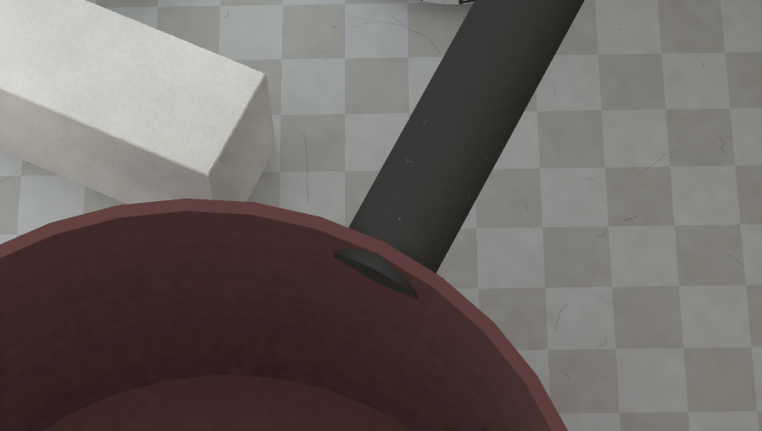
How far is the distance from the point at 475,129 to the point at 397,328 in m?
0.051

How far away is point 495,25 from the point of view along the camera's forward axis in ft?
1.495

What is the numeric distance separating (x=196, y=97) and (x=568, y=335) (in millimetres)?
113

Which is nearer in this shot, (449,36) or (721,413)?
(721,413)

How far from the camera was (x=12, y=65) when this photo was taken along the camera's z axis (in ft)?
1.727

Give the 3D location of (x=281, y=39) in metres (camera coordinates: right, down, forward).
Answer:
(-0.027, -0.049, 0.576)

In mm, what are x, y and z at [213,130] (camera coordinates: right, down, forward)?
(-42, -21, 518)

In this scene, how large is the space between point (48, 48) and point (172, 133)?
40mm

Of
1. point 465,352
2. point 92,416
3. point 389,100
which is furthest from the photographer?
point 389,100

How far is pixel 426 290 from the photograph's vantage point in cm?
44.3

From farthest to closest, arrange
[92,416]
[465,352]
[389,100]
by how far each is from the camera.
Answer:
[389,100] > [92,416] > [465,352]

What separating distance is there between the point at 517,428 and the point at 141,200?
0.141m

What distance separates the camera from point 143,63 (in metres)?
0.526

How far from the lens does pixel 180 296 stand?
48.6cm

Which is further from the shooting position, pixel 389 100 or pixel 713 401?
pixel 389 100

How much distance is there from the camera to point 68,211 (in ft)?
1.819

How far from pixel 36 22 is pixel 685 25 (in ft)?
0.581

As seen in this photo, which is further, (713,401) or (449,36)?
(449,36)

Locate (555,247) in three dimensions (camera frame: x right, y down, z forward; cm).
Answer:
(4.6, 0.8, 54.8)

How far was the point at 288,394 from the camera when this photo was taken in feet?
1.728

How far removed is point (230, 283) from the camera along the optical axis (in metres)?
0.480

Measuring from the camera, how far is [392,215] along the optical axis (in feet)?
1.464

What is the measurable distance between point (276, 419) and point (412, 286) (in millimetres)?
92
